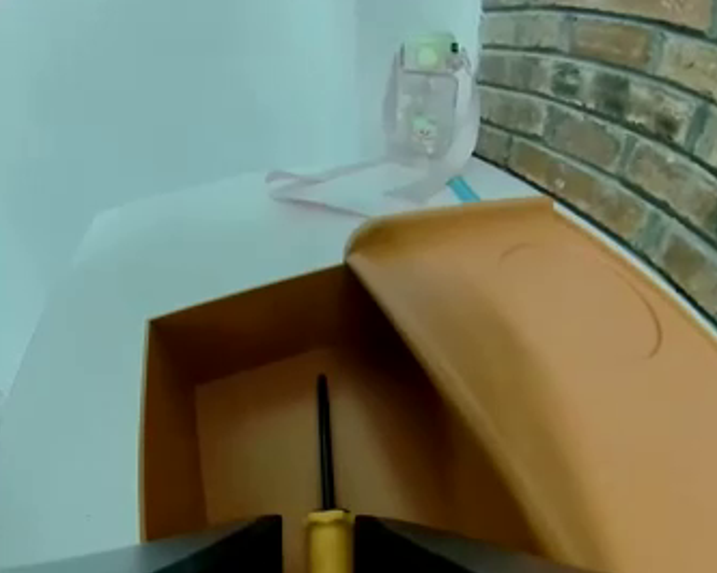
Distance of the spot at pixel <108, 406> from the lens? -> Roughly 0.154 m.
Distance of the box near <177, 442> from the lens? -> Roughly 0.113 m.
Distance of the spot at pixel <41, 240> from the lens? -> Roughly 0.392 m.
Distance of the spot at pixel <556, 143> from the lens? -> Roughly 0.400 m.
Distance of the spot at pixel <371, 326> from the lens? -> Roughly 0.191 m.
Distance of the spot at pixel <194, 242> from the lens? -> Roughly 0.309 m.
